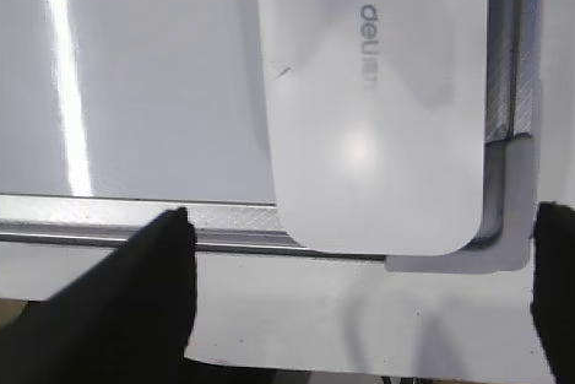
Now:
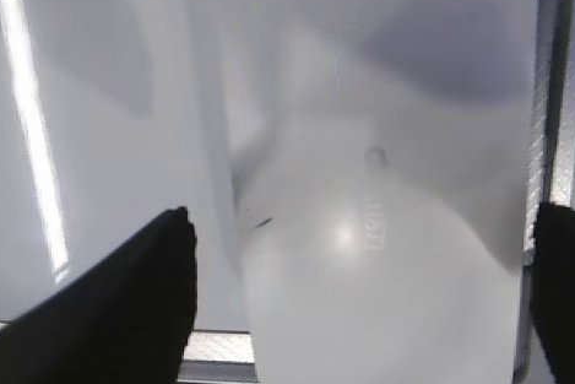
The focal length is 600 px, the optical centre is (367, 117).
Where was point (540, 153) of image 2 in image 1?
[508, 43]
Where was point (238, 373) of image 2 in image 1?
[263, 239]
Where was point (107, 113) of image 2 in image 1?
[166, 15]
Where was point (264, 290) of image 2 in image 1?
[283, 130]
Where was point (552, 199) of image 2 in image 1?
[519, 85]
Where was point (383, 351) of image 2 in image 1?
[377, 186]
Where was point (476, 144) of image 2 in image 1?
[445, 3]
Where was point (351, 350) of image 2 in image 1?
[351, 185]
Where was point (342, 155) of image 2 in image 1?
[343, 13]
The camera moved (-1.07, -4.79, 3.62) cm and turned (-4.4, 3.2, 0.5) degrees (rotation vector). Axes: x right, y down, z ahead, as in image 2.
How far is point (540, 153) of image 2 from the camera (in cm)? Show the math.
In image 1: (508, 43)
Lens distortion: small
Without the rotation = (508, 43) rotated by (4.4, -3.2, -0.5) degrees = (474, -4)
Disparity in y = -4 - 153 = -157 px
Pixels from centre = -4 - 117 = -121 px
Depth = (focal length * move down - pixels from centre * move ahead) / disparity = (600 * (-4.79) - (-121) * 3.62) / (-157) = (-2874 - (-438.02)) / (-157) = -2435.98 / (-157) = 15.5 cm
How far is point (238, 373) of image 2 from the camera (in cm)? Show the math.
In image 1: (263, 239)
Lens distortion: small
Without the rotation = (263, 239) rotated by (4.4, -3.2, -0.5) degrees = (231, 194)
Disparity in y = 194 - 373 = -179 px
Pixels from centre = 194 - 117 = 77 px
Depth = (focal length * move down - pixels from centre * move ahead) / disparity = (600 * (-4.79) - 77 * 3.62) / (-179) = (-2874 - 278.74) / (-179) = -3152.74 / (-179) = 17.6 cm
